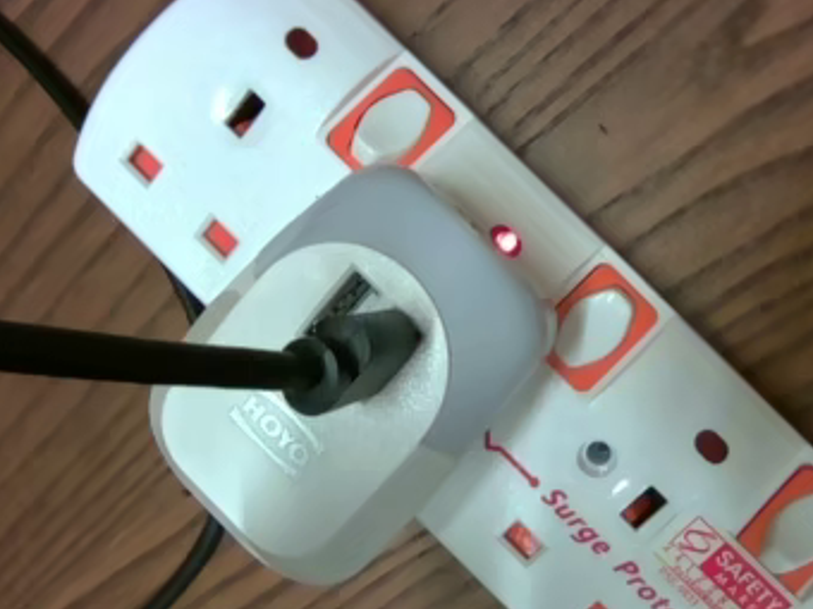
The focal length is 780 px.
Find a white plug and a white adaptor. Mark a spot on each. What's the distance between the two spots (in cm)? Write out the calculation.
White plug: pixel (314, 483), depth ≈ 12.2 cm
White adaptor: pixel (675, 543), depth ≈ 14.6 cm
Offset in the image plane ≈ 6.4 cm
Depth offset = 14.6 - 12.2 = 2.4 cm
Total distance = √(offset in the image plane² + depth offset²) = √(6.4² + 2.4²) = 6.8 cm
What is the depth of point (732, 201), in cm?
15.9
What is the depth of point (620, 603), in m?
0.151
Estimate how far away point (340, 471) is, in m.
0.120
